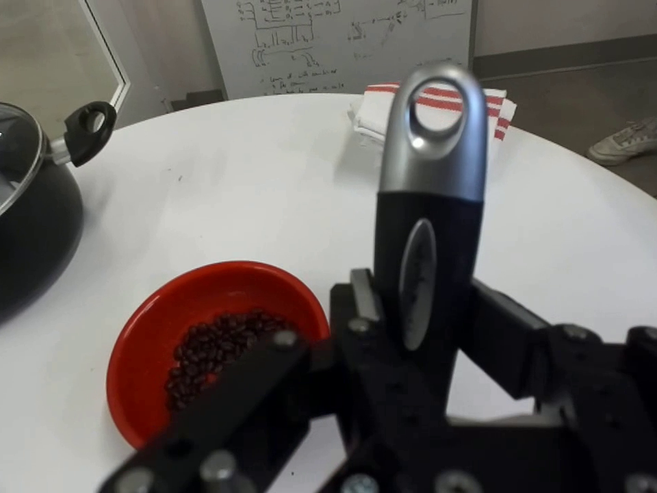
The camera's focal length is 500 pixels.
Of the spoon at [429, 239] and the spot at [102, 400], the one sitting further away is the spot at [102, 400].
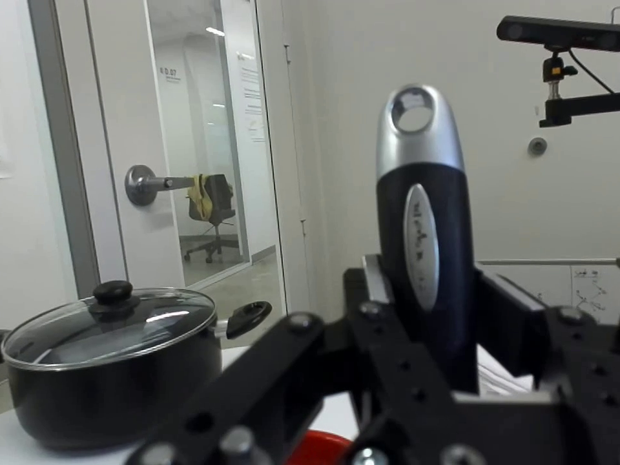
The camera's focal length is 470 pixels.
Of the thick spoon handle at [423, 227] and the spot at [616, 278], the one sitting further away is the spot at [616, 278].
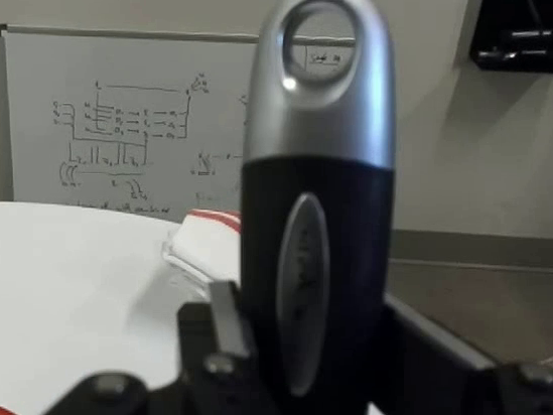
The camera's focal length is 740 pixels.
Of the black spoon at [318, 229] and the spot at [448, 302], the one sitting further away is the spot at [448, 302].
